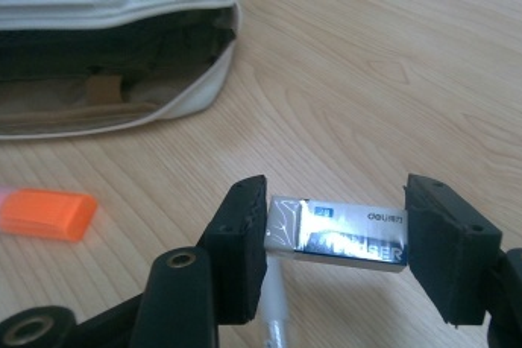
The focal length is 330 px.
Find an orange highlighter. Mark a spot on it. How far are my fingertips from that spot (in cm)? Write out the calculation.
Where the fingertips would meet: pixel (333, 201), depth: about 11.2 cm
Orange highlighter: pixel (29, 211), depth: about 16.3 cm
Forward = object depth - fingertip depth = 16.3 - 11.2 = 5.1 cm
Right of the fingertips: about -14.8 cm
Down from the fingertips: about 0.9 cm
Straight-line distance = sqrt(forward^2 + right^2 + down^2) = sqrt(5.1^2 + (-14.8)^2 + 0.9^2) = 15.7 cm
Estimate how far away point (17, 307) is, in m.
0.155
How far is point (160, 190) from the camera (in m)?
0.179
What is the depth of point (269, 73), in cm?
21.6
